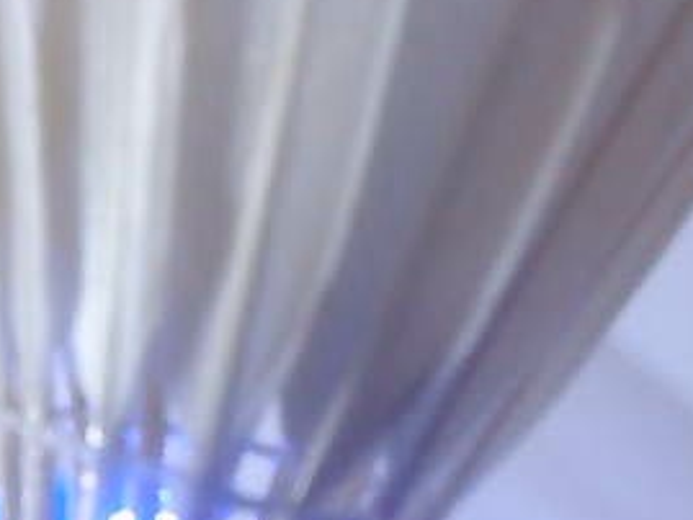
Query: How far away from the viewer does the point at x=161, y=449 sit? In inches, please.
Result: It's roughly 2.9 inches from the lens.
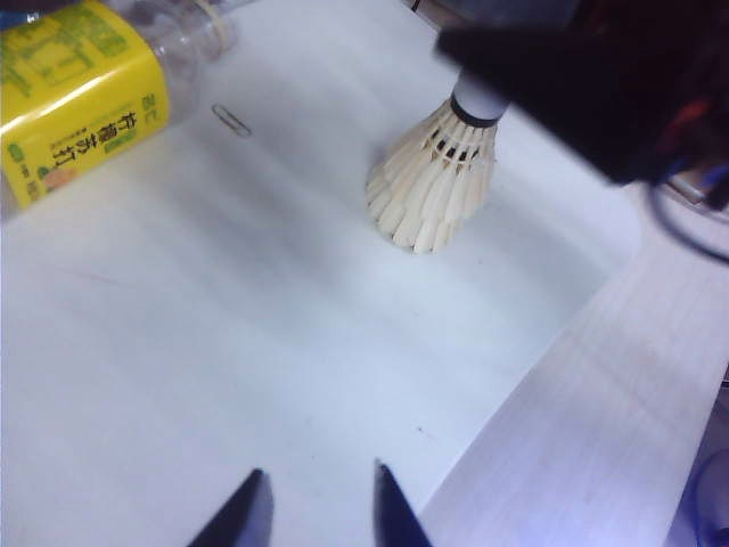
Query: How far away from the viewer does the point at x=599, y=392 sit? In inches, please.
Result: It's roughly 14.7 inches from the lens.
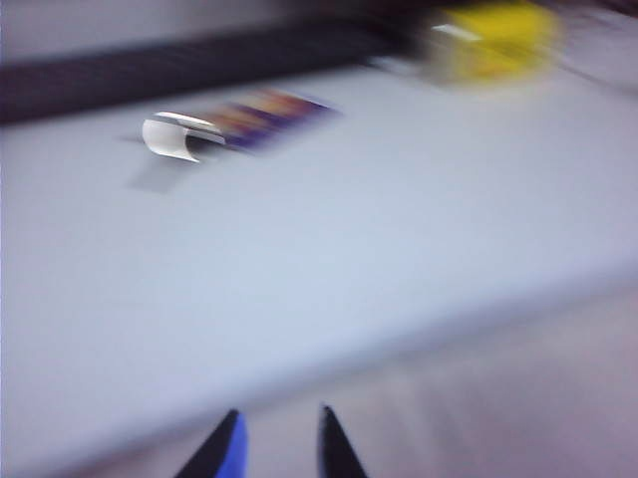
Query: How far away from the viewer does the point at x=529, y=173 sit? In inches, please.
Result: It's roughly 12.0 inches from the lens.
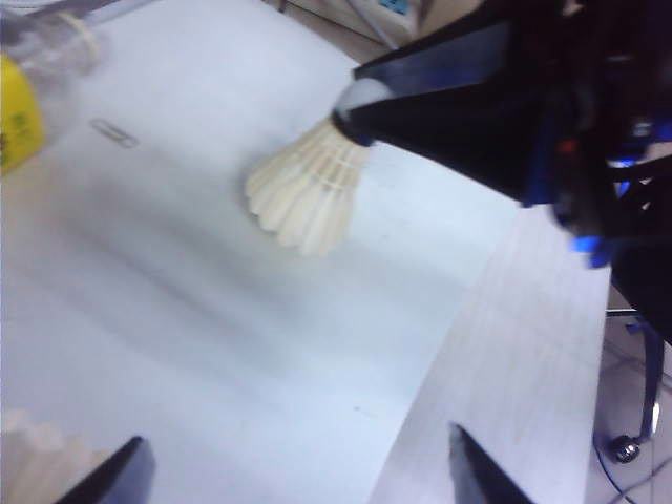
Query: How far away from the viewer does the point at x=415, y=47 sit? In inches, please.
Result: It's roughly 8.5 inches from the lens.
